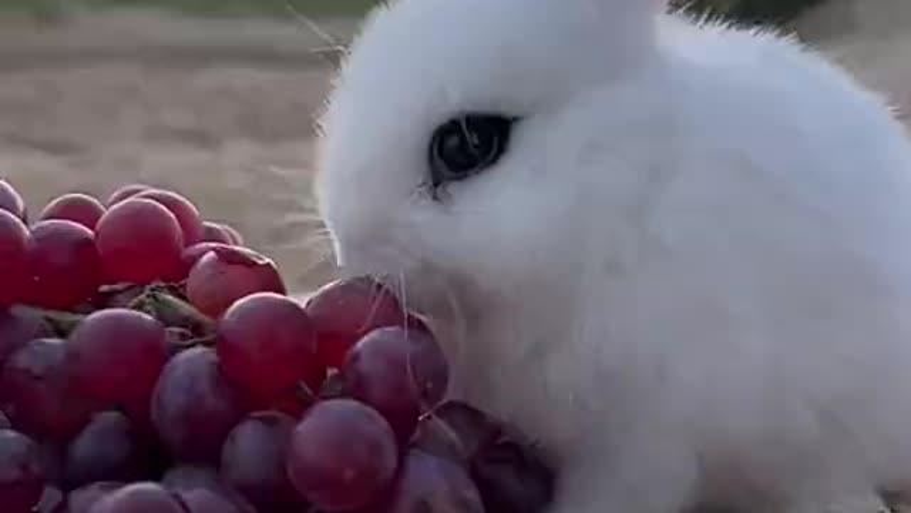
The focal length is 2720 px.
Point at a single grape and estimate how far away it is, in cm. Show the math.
Position in the image: (195, 406)
Edge pixels: (194, 348), (198, 462)
Size in pixels = √((198 - 194)² + (462 - 348)²) = 114 px
Physical size ≈ 2.1 cm
Depth = focal length · physical size / size in pixels = 2720 · 2.1 / 114 = 50.1 cm
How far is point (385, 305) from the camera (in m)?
0.531
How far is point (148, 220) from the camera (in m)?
0.541
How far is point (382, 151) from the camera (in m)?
0.557
